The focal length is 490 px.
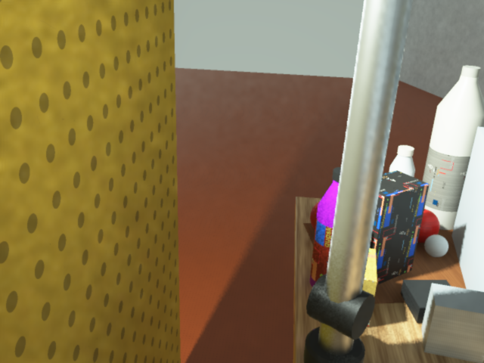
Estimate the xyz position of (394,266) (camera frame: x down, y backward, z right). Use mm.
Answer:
(139, -806, 248)

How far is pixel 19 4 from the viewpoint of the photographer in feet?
1.395

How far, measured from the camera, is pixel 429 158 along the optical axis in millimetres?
958

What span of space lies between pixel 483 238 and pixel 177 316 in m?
0.773

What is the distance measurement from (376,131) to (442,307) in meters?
0.281

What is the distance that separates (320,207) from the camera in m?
0.736

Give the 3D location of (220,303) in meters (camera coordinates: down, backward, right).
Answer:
(0.421, -1.703, -0.074)

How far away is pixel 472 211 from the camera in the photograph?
32.58 inches

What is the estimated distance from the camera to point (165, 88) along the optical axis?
95.1cm

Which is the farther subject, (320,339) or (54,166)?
(320,339)

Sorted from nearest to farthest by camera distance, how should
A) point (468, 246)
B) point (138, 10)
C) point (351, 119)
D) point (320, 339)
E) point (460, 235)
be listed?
point (351, 119) < point (320, 339) < point (138, 10) < point (468, 246) < point (460, 235)

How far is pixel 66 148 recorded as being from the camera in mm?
538

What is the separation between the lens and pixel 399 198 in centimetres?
74.5

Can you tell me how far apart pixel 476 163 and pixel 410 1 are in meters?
0.479

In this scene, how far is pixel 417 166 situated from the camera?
2950 mm

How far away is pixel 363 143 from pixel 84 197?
33.3 cm

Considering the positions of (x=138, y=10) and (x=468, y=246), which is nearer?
(x=138, y=10)

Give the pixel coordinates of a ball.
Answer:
(436,246)
